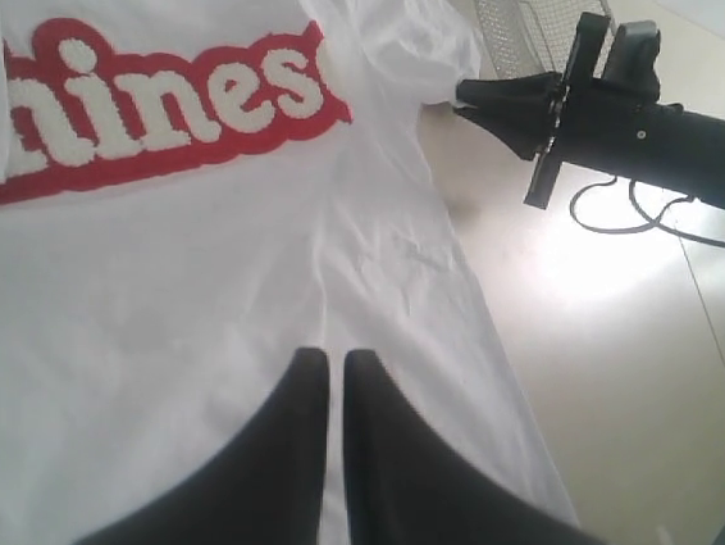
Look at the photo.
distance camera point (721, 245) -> Approximately 91.1 centimeters.
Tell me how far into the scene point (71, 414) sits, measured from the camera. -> Approximately 26.0 centimeters.
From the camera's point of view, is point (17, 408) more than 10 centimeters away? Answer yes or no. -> Yes.
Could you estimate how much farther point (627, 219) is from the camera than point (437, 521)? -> Approximately 65.0 centimeters.
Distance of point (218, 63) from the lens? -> Approximately 35.9 centimeters.
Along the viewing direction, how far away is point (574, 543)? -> Approximately 6.5 centimeters.
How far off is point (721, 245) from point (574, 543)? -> Approximately 97.9 centimeters.
